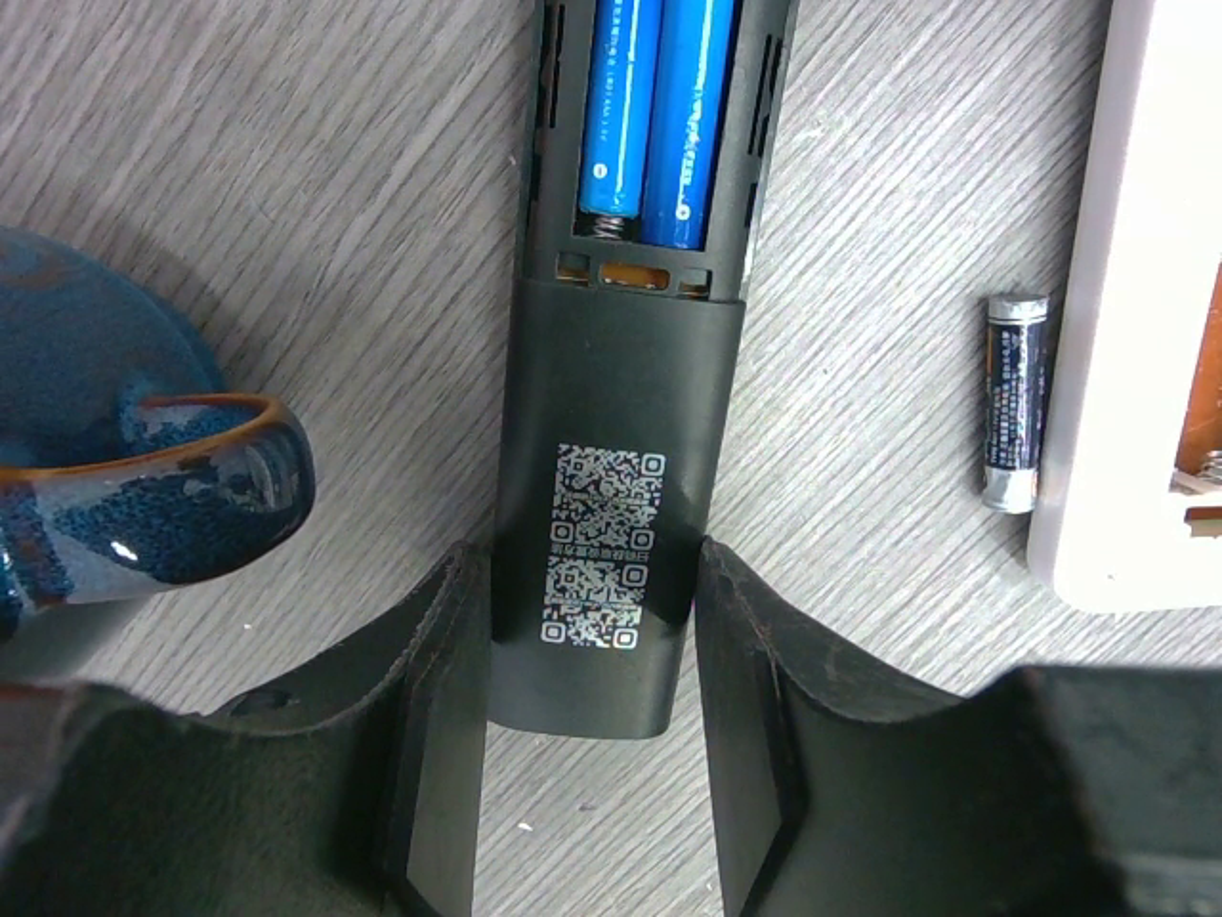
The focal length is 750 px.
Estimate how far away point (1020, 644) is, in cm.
16.8
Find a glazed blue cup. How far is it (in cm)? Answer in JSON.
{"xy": [149, 482], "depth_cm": 7.2}
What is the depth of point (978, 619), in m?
0.165
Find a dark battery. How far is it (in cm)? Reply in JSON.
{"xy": [1016, 371], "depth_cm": 13.8}
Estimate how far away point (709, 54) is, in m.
0.114
